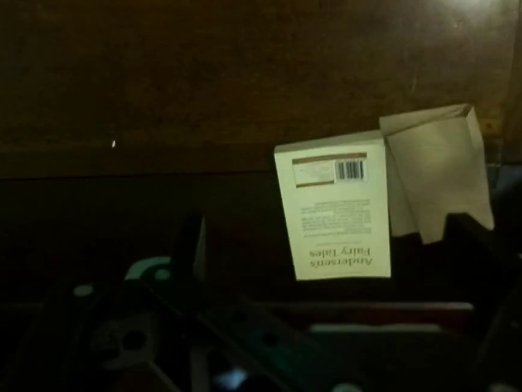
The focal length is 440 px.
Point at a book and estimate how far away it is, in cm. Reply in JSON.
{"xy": [330, 169], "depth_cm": 52.0}
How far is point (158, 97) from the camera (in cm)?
53.6
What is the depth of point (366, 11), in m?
0.467
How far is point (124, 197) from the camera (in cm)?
60.6
